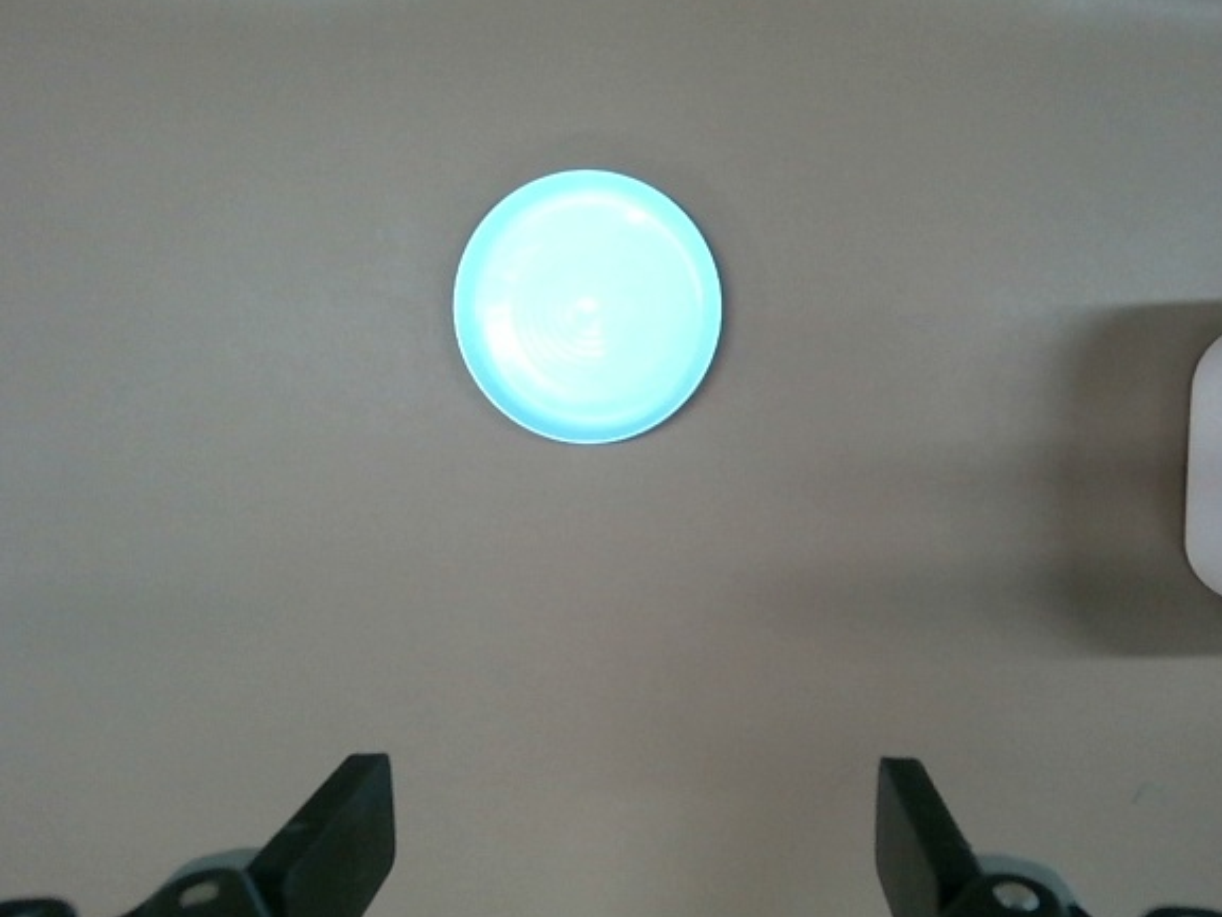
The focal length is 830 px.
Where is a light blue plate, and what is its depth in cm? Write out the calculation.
Pixel: (586, 291)
Edge pixels: (586, 170), (586, 442)
Size in pixels = 442 - 170 = 272 px
Real size ≈ 18.5 cm
Distance from the camera = focal length × real size / size in pixels = 830 × 18.5 / 272 = 56.5 cm
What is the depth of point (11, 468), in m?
0.603
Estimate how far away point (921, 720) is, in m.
0.620
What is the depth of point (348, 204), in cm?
57.7
